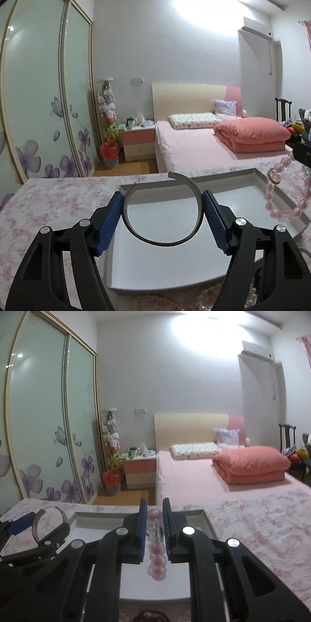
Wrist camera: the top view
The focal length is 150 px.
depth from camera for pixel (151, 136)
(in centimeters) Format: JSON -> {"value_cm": 193.1}
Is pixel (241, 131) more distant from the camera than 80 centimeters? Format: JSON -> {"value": true}
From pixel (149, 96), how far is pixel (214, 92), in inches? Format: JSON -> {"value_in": 39.5}
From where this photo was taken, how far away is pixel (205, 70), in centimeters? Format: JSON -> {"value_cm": 192.3}
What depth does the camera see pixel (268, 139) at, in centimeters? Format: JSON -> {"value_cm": 102.7}
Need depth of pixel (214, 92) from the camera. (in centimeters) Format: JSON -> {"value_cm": 200.8}
